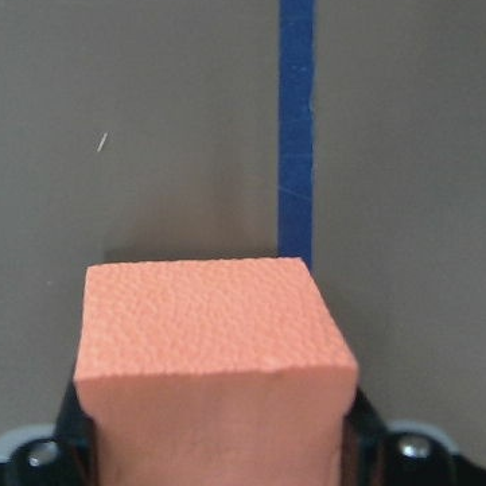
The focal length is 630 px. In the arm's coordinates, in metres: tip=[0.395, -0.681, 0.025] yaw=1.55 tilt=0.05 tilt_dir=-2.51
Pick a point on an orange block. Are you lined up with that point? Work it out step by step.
Orange block: pixel (216, 377)
Spot straight below the gripper: (206, 390)
Gap right in the image ~ 0.002 m
Gap up in the image ~ 0.018 m
Image right, in the arm's axes = (cos(yaw), sin(yaw)) = (cos(1.55), sin(1.55)) = (0.021, 1.000)
Image up, in the arm's axes = (-sin(yaw), cos(yaw)) = (-1.000, 0.021)
Move = gap right * image right + gap up * image up = 0.002 * (0.021, 1.000) + 0.018 * (-1.000, 0.021) = (-0.018, 0.002) m
Goal = tip + move = (0.395, -0.681) + (-0.018, 0.002) = (0.377, -0.679) m
Distance to move = sqrt((-0.018)**2 + 0.002**2) = 0.018 m
Lined up (within 0.02 m)? 0.018 < 0.02, so yes
